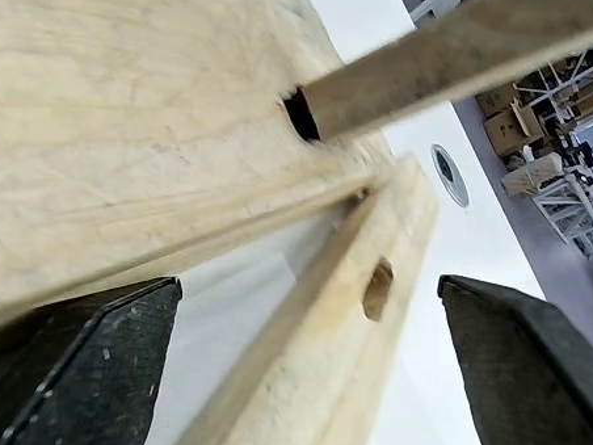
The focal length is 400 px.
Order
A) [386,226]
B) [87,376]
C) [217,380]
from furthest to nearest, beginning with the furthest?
[386,226], [217,380], [87,376]

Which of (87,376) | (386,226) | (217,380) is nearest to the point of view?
(87,376)

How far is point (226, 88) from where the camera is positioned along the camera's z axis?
0.413ft

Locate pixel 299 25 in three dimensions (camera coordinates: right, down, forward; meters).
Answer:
(0.002, -0.091, 0.197)

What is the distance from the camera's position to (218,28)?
0.138 m

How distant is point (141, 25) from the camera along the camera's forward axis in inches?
4.31

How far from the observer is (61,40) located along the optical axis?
0.295ft

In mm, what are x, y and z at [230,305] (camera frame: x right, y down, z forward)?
(-20, 26, 121)

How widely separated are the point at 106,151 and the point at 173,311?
0.037 m

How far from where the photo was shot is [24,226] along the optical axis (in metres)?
0.069

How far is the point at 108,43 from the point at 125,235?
4.8 cm

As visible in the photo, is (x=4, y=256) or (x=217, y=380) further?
(x=217, y=380)

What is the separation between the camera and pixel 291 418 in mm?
95

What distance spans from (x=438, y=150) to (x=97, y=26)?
0.303 m

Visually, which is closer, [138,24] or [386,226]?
[138,24]

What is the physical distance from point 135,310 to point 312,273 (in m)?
0.077

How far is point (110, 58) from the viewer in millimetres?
97

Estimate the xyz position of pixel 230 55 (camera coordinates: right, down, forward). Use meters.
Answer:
(-0.021, -0.053, 0.136)

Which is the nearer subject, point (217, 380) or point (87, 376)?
point (87, 376)

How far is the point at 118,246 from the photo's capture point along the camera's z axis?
80 mm

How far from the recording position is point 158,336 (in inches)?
3.28

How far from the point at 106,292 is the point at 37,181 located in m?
0.023
